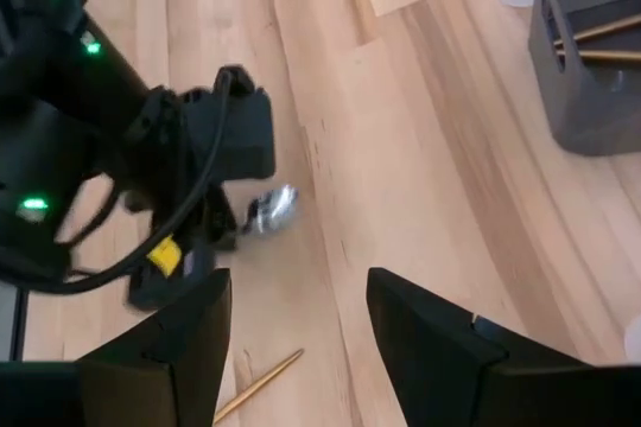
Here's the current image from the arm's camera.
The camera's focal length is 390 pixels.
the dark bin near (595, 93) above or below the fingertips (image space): Above
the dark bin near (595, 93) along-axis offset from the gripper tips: 13.4 centimetres
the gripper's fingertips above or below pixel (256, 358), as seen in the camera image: Above
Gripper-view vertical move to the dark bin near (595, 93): Up
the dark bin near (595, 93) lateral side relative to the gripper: Right
